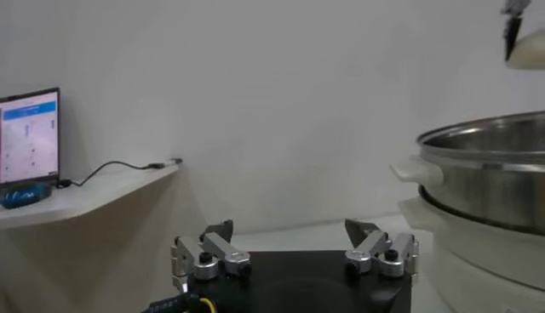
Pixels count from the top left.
[request] how far away is pixel (513, 71) from the camera in this shot
Answer in cm. Leave out the unit.
[reply] 59.6
[request] Compare the depth of the lit screen located at (30, 136) and pixel (500, 35). Which is farther?
[reply] lit screen located at (30, 136)
[request] So is pixel (138, 208) further from the camera than 160 cm, would you say?
[reply] No
